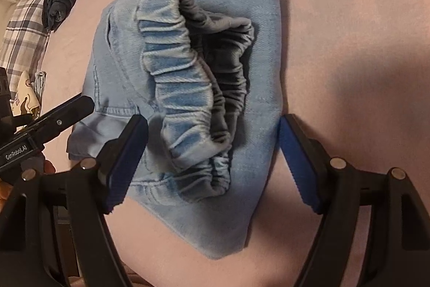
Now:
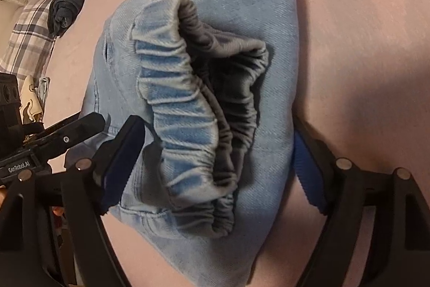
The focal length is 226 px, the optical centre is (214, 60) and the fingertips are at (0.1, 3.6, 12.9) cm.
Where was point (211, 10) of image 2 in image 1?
out of view
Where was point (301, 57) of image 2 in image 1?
[283, 32]
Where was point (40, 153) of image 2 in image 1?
[36, 137]
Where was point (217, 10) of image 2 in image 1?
out of view
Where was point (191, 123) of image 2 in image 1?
[190, 88]
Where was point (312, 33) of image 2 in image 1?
[292, 11]
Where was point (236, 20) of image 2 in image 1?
[226, 3]
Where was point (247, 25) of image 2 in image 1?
[235, 7]
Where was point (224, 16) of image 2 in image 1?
[214, 0]
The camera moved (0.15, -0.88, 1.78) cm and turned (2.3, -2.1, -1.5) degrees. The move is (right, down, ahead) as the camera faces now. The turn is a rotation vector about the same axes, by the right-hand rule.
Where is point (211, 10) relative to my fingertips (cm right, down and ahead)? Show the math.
Same point in image 1: out of view, so can't triangulate
Depth ≈ 12.6 cm
Right of the camera = (x - centre x) * depth / focal length = (211 - 214) * 12.6 / 226 = -0.2 cm
Down from the camera = (y - centre y) * depth / focal length = (10 - 60) * 12.6 / 226 = -2.8 cm
Offset = (right, down, depth) - fingertips = (-0.2, -2.8, 12.6) - (0.1, 3.6, 12.9) = (-0.3, -6.4, -0.3) cm
Would closing now pinch that exact spot? no
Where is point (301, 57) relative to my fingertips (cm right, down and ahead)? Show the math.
Same point in image 1: (283, 32)
Lens distortion: too large to triangulate
Depth ≈ 11.1 cm
Right of the camera ≈ 4.5 cm
Down from the camera ≈ -0.2 cm
Offset = (right, down, depth) - fingertips = (4.5, -0.2, 11.1) - (0.1, 3.6, 12.9) = (4.4, -3.8, -1.8) cm
Would closing now pinch that exact spot? no
